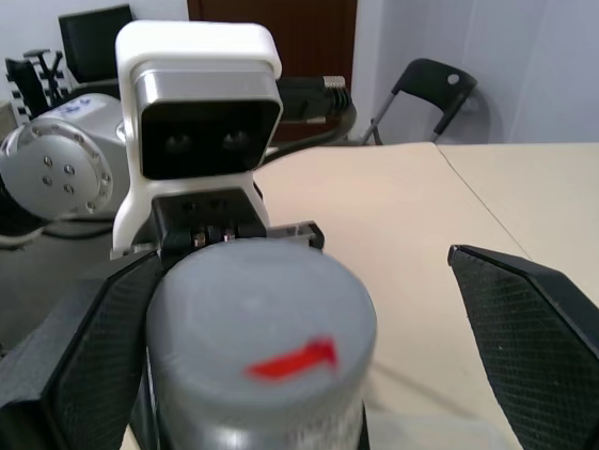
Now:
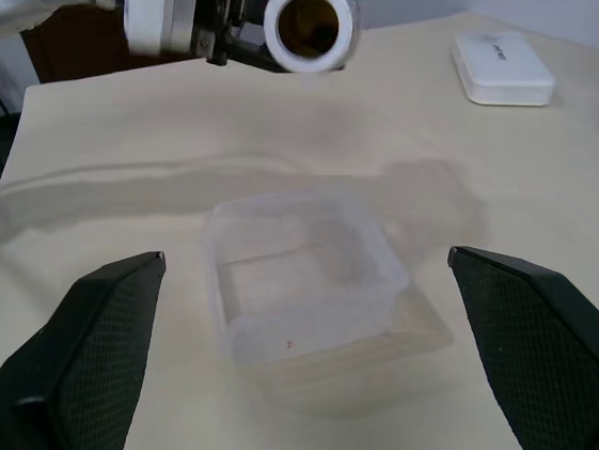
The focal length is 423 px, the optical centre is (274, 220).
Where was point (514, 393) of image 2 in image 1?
on the gripper
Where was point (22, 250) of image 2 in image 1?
hidden
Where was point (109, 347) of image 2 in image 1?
on the gripper
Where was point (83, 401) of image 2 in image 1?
on the gripper
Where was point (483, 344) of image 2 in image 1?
on the gripper
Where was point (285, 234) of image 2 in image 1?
[403, 437]
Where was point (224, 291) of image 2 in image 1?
out of view
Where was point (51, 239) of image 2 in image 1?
hidden
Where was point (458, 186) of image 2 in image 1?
out of view
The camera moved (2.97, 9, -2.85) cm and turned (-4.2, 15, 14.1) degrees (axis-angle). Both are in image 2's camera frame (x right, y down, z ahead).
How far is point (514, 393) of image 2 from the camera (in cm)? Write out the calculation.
Match in image 1: it moves with the camera, so can't triangulate
Depth by eye ~ 7.5 cm
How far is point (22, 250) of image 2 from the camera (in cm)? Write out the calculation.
Match in image 1: hidden, so can't triangulate
Depth by eye ~ 32.2 cm
